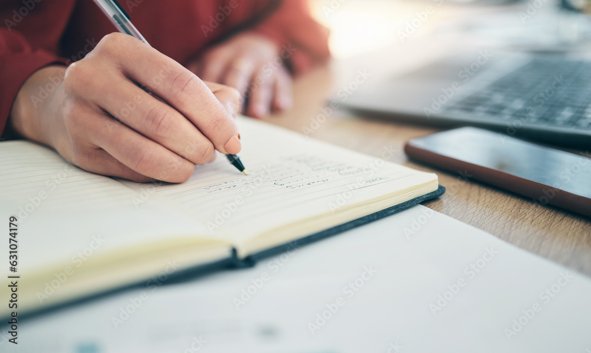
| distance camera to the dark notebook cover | 10.0 inches |
